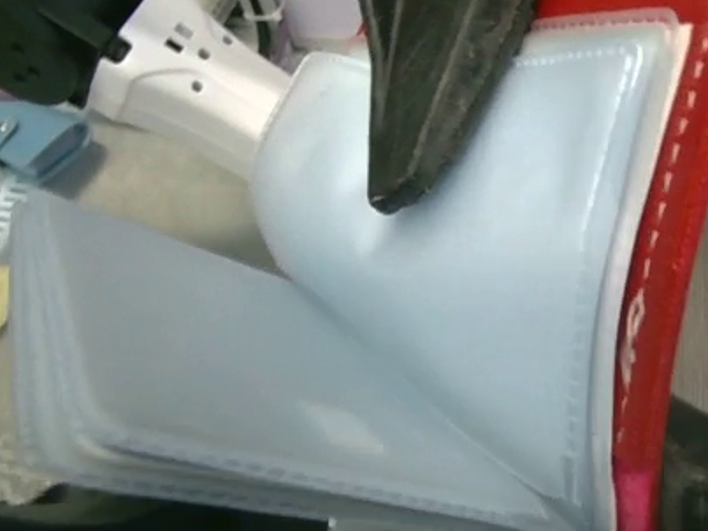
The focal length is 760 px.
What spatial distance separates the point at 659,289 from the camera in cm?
8.2

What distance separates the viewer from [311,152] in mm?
148

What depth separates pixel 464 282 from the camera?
0.108 m

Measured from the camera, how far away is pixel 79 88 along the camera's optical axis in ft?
1.275

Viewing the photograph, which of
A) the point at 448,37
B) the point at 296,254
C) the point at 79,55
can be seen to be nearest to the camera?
the point at 448,37

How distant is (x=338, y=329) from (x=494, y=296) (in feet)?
0.113

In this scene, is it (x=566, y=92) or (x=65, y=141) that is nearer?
(x=566, y=92)

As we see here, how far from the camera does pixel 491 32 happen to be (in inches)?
4.12

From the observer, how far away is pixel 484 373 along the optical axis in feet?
0.344

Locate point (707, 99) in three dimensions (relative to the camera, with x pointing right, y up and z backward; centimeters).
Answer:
(3.9, 1.8, -7.8)

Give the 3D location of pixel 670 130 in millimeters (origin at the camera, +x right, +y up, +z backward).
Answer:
(36, 15, -82)

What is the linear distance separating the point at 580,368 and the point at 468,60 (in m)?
0.047

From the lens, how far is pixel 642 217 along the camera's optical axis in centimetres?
8.4

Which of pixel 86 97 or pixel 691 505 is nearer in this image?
pixel 691 505

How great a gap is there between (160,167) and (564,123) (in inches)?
26.28

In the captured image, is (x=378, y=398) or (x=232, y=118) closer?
(x=378, y=398)

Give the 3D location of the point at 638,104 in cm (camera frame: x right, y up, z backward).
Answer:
(3.3, 1.9, -8.5)

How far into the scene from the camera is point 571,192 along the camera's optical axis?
3.65 inches

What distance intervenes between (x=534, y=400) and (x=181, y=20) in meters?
0.347

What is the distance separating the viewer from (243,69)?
15.83 inches

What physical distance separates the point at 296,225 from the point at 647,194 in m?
0.078

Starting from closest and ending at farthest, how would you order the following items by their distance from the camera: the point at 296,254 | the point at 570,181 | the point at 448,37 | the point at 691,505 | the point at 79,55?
1. the point at 691,505
2. the point at 570,181
3. the point at 448,37
4. the point at 296,254
5. the point at 79,55
